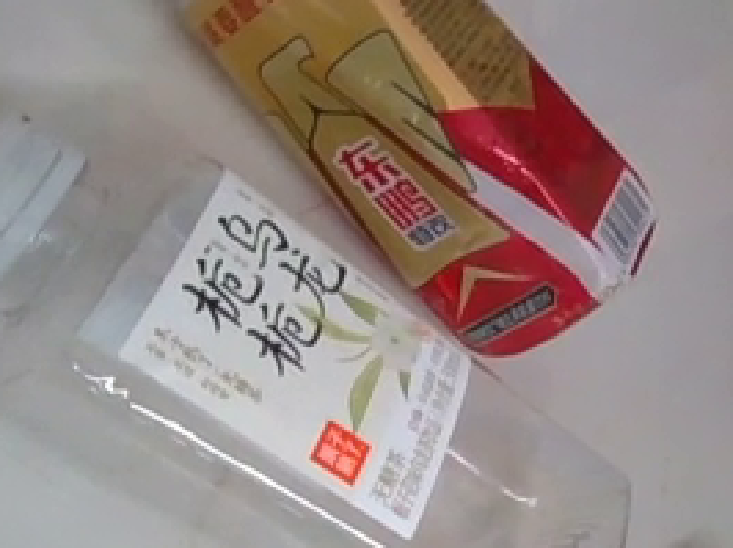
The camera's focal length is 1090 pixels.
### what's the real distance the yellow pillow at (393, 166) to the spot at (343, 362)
I can't answer that: there isn't a yellow pillow in the photo.

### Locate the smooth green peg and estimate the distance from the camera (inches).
The camera can't see the smooth green peg from here.

